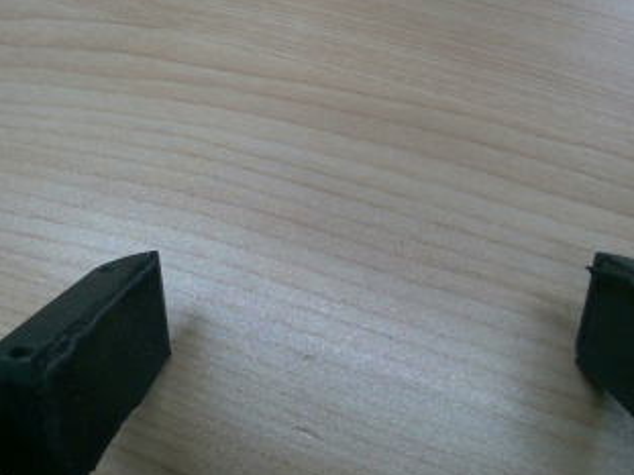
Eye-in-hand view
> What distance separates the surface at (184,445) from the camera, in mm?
90 mm
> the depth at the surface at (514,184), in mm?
115 mm
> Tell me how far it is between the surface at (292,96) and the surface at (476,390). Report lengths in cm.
9.3 cm
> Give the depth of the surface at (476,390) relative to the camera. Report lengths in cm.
9.3 cm
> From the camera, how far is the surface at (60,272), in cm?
10.8 cm
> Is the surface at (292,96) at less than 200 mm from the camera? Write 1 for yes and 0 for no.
1
